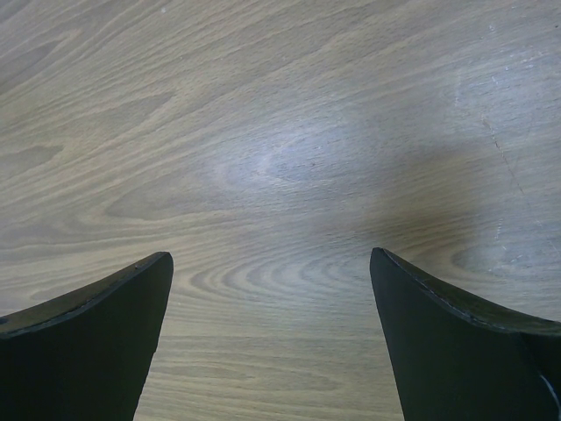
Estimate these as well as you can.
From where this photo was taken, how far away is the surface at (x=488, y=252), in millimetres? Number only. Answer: 169
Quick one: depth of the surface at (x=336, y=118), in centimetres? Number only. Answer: 19.1
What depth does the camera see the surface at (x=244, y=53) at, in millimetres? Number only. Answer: 208
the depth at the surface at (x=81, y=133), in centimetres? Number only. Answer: 28.4
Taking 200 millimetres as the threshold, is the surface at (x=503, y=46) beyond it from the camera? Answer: Nope.
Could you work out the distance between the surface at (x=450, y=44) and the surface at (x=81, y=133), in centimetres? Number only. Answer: 27.4
